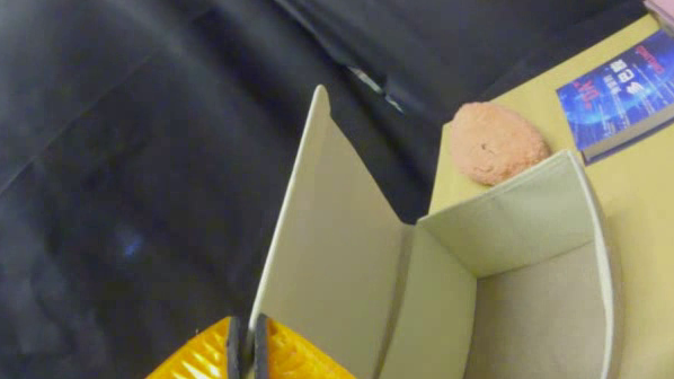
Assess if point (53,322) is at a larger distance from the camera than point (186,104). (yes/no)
no

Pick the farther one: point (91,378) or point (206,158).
point (206,158)

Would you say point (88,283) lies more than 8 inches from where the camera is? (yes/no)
yes

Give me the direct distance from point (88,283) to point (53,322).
approx. 3 inches

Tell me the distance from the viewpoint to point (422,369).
approx. 12 inches

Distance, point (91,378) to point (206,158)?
approx. 17 inches

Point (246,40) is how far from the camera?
approx. 29 inches

